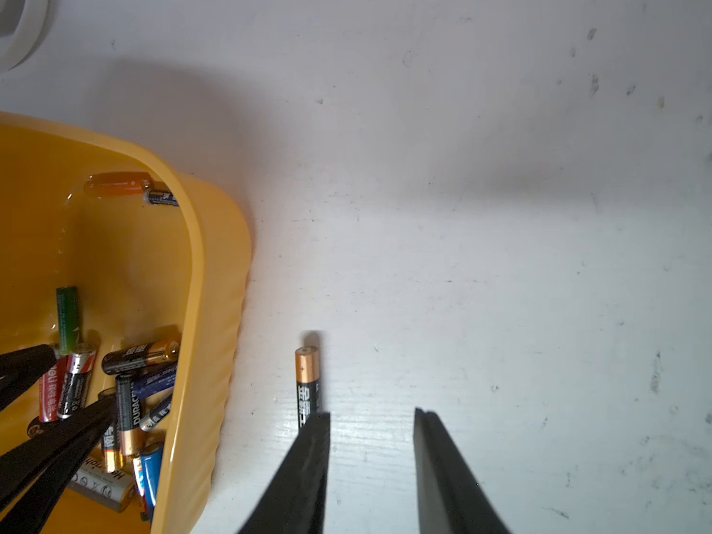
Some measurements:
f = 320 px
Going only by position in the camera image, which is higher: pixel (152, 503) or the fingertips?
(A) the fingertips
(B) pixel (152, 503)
(A)
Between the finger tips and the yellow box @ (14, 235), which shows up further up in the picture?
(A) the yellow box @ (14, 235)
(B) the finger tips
(A)
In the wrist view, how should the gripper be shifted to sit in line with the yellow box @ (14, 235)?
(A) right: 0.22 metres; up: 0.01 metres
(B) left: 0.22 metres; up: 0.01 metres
(B)
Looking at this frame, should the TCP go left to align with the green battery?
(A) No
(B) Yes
(B)
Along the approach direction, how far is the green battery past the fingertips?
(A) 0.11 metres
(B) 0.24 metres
(A)
